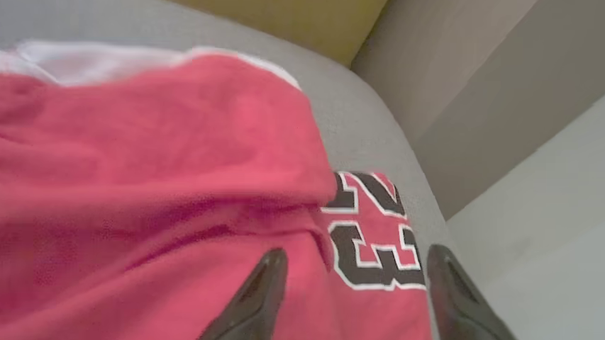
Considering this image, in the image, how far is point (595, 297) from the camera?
415 mm

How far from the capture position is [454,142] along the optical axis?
47.0cm

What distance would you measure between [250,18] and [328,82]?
0.434 ft

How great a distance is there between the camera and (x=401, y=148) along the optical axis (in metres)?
0.391

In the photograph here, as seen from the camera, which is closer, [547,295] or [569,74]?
[569,74]

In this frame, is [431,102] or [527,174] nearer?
[431,102]

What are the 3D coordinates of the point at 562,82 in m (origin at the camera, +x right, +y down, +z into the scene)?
(0.329, -0.114, 0.423)

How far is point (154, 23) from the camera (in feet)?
1.086

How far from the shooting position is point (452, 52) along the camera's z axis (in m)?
0.411

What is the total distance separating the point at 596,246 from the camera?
16.96 inches

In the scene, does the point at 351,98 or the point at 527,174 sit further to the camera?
the point at 527,174

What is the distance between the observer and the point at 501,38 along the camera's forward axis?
35.9 centimetres

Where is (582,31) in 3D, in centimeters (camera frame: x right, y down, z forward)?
(30.5, -15.5, 36.6)

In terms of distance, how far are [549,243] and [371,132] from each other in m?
0.365

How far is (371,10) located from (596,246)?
45.5 cm

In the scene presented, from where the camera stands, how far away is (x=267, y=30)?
0.475 metres

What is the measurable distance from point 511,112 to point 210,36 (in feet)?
1.221
